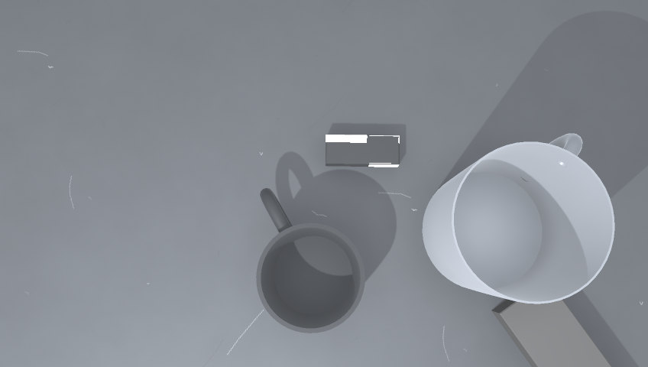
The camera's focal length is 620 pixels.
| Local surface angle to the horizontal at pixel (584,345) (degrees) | 0 |
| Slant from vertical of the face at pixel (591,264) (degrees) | 0 |
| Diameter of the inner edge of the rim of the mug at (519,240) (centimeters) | 9.5 |
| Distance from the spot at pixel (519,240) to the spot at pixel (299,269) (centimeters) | 17.7 |
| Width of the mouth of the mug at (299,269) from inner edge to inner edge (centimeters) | 7.0 |
